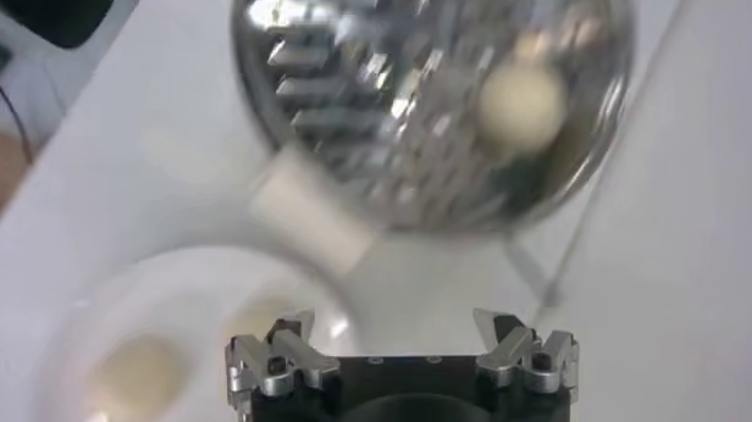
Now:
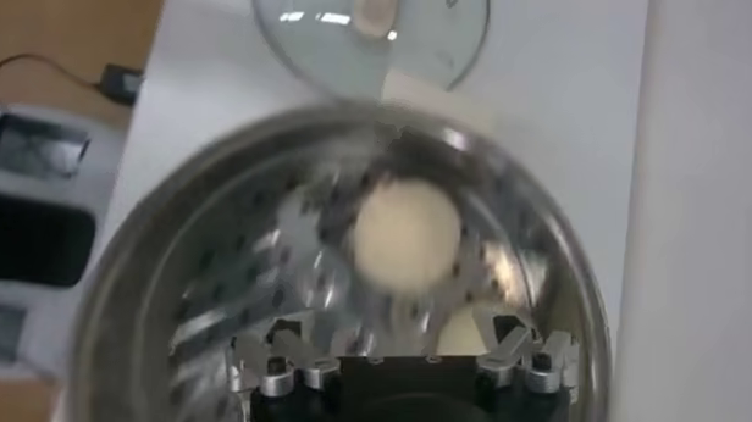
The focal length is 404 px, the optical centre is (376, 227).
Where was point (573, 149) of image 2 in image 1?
hidden
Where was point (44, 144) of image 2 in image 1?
out of view
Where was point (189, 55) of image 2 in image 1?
out of view
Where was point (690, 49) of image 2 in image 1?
[711, 29]
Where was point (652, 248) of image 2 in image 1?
[622, 172]
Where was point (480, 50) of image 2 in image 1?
out of view
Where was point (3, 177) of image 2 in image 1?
out of view
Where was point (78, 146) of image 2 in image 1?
out of view
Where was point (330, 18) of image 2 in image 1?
out of view
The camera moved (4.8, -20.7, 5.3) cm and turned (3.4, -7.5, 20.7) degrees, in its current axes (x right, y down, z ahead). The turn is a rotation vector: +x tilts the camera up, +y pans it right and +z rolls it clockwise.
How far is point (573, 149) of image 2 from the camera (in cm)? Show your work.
Match in image 1: hidden, so can't triangulate
Depth ≈ 49.7 cm
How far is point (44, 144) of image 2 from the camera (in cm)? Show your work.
Match in image 1: out of view, so can't triangulate
Depth ≈ 87.4 cm
